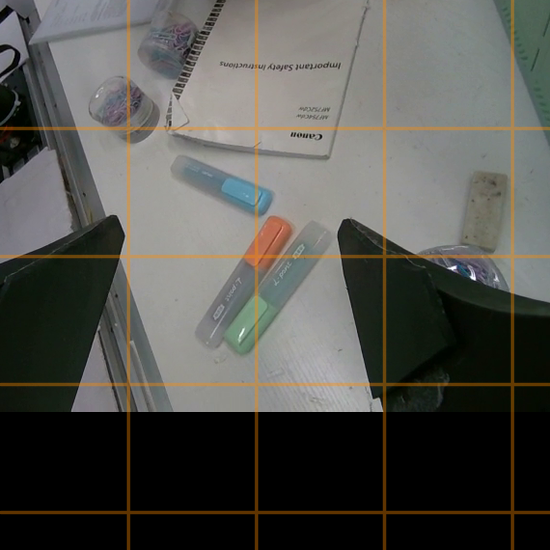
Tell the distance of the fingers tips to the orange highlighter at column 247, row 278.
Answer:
Around 171 mm to the orange highlighter at column 247, row 278.
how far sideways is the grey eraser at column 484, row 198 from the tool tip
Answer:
169 mm to the right, roughly.
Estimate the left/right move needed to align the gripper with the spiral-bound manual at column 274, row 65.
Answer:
It's 35 mm to the right.
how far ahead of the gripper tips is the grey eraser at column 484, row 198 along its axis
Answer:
75 mm or so.
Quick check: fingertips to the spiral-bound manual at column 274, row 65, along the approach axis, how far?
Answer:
Still 262 mm.
